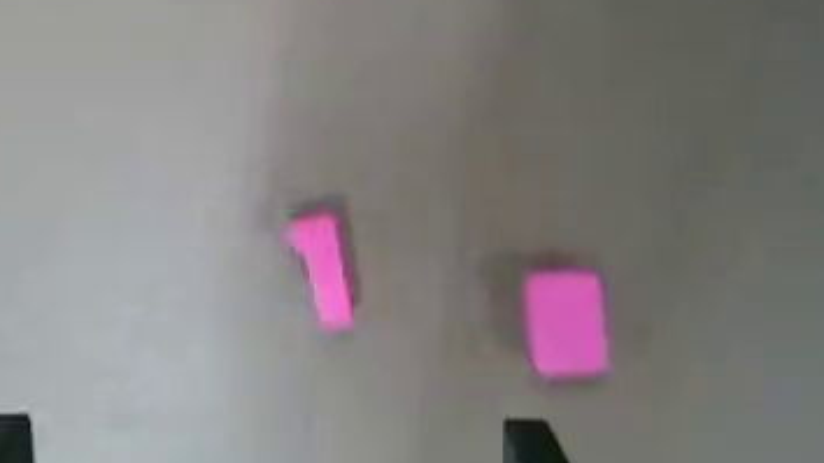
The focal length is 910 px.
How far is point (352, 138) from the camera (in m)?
0.302
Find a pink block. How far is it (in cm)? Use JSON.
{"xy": [562, 298], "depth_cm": 29.0}
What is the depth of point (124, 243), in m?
0.307
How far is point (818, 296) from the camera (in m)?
0.297
